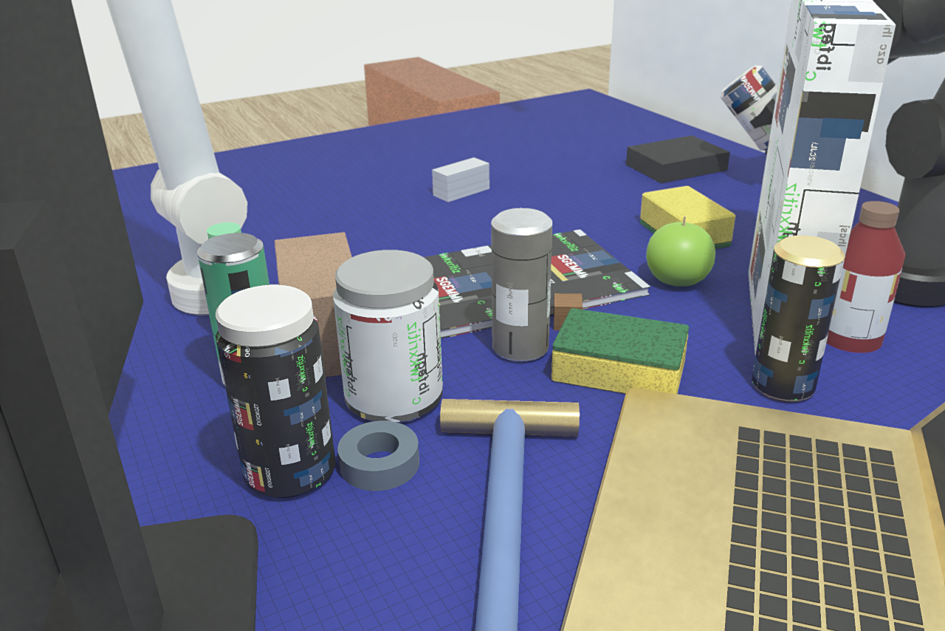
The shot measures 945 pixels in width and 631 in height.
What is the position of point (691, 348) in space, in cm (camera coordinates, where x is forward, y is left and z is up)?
(79.1, -20.6, -3.1)

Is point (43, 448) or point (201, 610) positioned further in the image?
point (201, 610)

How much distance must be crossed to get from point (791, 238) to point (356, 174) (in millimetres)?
704

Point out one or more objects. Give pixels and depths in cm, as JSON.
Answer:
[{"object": "block", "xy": [461, 179], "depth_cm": 112.4}]

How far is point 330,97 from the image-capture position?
499.8 centimetres

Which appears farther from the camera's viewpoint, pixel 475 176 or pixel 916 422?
pixel 475 176

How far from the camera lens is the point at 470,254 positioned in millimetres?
956

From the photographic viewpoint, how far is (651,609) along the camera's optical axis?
51.0 cm

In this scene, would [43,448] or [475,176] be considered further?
[475,176]

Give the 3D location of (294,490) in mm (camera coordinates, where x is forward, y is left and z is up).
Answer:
(612, 129, -127)

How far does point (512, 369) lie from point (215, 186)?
1.107 ft

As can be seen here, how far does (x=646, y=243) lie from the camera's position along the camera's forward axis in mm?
998

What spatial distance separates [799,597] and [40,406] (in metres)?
0.437

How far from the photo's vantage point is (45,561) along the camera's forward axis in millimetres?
406

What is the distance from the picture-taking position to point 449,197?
3.683 ft

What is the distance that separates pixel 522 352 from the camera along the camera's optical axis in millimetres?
765

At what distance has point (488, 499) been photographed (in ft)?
1.928

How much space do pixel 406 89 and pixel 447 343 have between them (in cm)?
331.5
